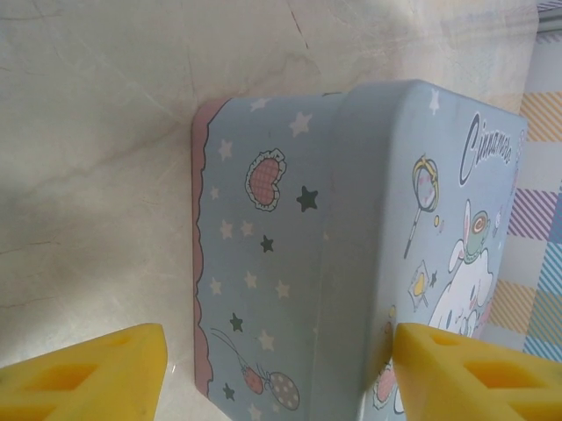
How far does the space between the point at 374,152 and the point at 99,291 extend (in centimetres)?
9.1

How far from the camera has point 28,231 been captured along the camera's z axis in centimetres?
9.0

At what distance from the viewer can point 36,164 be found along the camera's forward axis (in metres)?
0.088

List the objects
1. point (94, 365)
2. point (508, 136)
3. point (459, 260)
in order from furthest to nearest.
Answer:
point (508, 136) > point (459, 260) > point (94, 365)

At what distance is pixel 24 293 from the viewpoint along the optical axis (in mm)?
91

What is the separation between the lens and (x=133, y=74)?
0.102m

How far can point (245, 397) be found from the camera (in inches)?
4.68

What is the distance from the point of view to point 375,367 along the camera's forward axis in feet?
0.284

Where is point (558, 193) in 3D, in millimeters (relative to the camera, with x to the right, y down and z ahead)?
(501, -32, 606)

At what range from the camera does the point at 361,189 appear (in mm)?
78

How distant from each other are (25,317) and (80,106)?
60mm

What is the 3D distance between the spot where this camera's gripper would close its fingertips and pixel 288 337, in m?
0.008

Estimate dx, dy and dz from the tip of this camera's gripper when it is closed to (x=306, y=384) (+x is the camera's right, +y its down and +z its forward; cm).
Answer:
(0.8, 1.4, 0.5)

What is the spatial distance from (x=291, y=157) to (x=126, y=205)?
56 mm

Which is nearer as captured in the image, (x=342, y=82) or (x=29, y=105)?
(x=29, y=105)

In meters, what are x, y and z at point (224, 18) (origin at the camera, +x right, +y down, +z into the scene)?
(-0.018, -0.069, 0.122)

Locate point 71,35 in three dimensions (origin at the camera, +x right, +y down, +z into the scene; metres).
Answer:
(-0.053, -0.046, 0.089)

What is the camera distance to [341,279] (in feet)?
0.278

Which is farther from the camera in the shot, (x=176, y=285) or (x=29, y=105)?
(x=176, y=285)

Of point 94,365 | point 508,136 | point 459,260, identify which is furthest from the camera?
point 508,136

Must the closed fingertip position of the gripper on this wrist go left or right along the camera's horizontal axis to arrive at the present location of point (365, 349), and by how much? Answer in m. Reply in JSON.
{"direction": "right", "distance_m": 0.021}

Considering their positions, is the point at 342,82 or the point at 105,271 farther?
the point at 342,82

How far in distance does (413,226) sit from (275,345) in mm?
54

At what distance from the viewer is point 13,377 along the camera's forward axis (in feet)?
0.208

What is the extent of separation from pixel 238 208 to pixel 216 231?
0.049 ft

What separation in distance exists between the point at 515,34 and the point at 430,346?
557 millimetres

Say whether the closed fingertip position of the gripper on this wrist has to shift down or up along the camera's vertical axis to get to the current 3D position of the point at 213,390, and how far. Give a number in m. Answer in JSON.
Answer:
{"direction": "down", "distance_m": 0.034}
